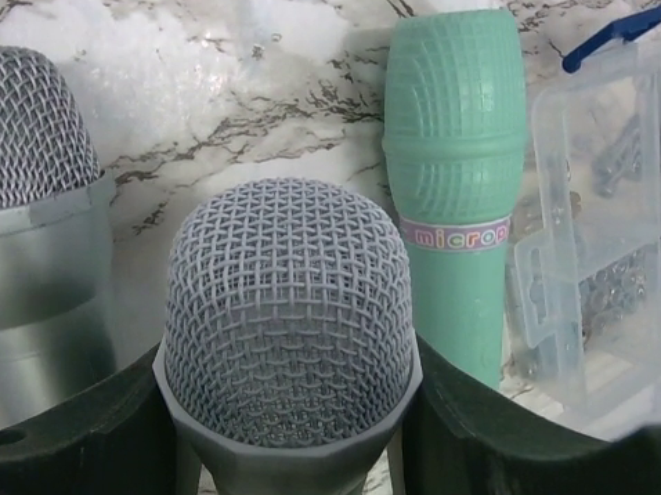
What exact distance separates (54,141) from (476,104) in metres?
0.110

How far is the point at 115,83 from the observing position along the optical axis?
0.491ft

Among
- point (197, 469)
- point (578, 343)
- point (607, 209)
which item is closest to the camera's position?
point (197, 469)

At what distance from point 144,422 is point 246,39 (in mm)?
120

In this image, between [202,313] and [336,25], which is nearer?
[202,313]

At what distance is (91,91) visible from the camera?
0.483ft

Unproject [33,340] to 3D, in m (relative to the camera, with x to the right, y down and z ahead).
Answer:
(-0.065, 0.020, 0.116)

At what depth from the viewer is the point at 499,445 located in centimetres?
6.3

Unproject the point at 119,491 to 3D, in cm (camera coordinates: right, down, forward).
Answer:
(-2.9, 3.4, 7.3)

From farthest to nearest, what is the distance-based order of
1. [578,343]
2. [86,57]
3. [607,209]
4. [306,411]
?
[607,209], [578,343], [86,57], [306,411]

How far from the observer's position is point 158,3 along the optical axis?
15.1 cm

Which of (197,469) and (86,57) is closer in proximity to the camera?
(197,469)

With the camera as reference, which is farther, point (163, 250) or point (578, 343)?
point (578, 343)

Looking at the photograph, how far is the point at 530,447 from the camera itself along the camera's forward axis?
0.210ft

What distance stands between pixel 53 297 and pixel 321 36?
113mm

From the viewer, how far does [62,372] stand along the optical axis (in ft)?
0.401

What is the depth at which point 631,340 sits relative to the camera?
0.894 ft

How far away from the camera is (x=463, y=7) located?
0.196m

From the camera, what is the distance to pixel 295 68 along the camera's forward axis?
172mm

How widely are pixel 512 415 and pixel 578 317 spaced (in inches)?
5.32

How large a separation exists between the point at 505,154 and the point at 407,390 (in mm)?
92

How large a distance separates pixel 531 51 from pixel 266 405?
0.185m

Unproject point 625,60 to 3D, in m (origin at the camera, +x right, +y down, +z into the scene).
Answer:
(0.104, -0.066, 0.194)
